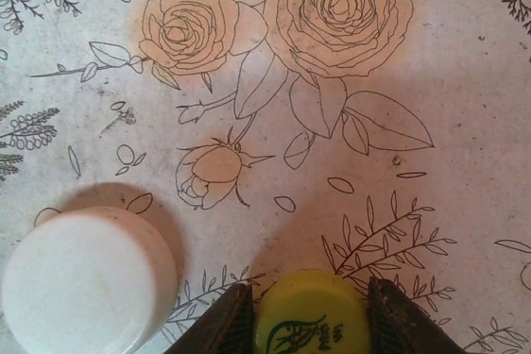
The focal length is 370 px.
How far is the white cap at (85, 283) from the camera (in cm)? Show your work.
Real size ≈ 3.9 cm
Endpoints: (32, 231), (144, 342)
Apparent size = √((144 - 32)² + (342 - 231)²) = 158 px
Distance from the camera = focal length × real size / apparent size = 370 × 3.9 / 158 = 9.1 cm
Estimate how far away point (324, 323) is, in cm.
8.4
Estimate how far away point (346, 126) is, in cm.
9.8
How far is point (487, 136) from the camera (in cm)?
9.7
